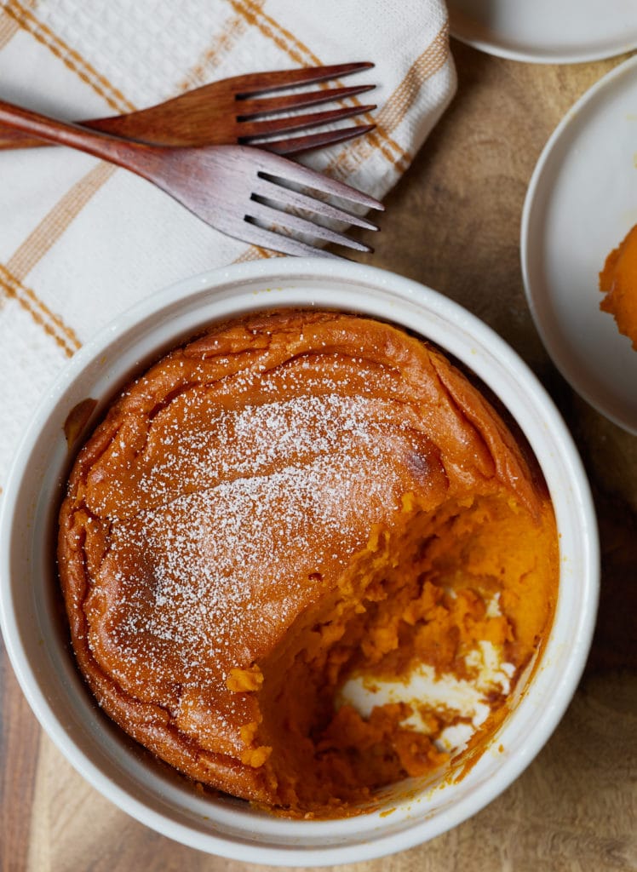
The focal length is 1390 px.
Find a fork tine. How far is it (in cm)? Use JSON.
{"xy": [291, 78], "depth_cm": 49.4}
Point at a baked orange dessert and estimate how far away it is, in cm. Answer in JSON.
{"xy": [307, 561], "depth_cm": 44.5}
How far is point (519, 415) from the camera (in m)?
0.430
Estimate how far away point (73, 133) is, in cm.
49.0
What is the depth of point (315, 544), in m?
0.445
